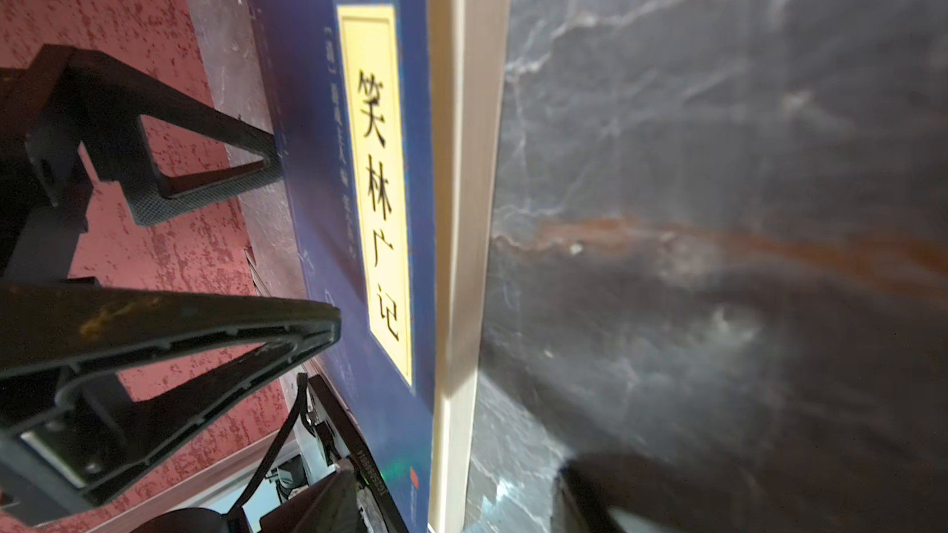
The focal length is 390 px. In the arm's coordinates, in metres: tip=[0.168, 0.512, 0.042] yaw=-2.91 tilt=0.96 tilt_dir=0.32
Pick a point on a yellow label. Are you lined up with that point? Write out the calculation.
Yellow label: at (366, 21)
Going straight down, the gripper lands at: (518, 442)
Error right in the image ≈ -0.046 m
Error up in the image ≈ 0.093 m
Image right, in the arm's axes = (cos(yaw), sin(yaw)) = (cos(-2.91), sin(-2.91)) = (-0.973, -0.230)
Image up, in the arm's axes = (-sin(yaw), cos(yaw)) = (0.230, -0.973)
Move = error right × image right + error up × image up = -0.046 × (-0.973, -0.230) + 0.093 × (0.230, -0.973) = (0.066, -0.080) m
New position = tip + move = (0.168, 0.512) + (0.066, -0.080) = (0.234, 0.432) m
Length of the move = √(0.066² + (-0.080)²) = 0.104 m
Lined up (within 0.02 m)? 0.104 ≥ 0.02, so no
